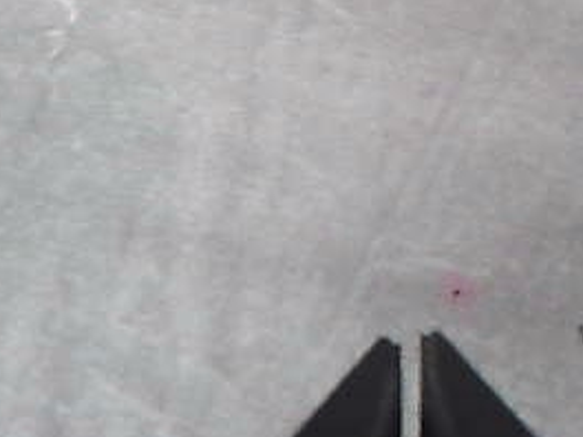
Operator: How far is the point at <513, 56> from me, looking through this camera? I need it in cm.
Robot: 30.0 centimetres
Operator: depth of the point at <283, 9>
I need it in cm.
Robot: 32.1 centimetres
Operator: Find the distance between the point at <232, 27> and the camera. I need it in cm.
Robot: 32.3 centimetres
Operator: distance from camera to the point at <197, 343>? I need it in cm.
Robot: 29.8 centimetres
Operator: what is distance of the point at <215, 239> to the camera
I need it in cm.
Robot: 30.5 centimetres
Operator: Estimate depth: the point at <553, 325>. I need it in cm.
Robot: 27.6 centimetres
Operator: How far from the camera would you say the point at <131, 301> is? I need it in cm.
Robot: 30.6 centimetres
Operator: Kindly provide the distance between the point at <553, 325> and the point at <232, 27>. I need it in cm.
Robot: 13.8 centimetres
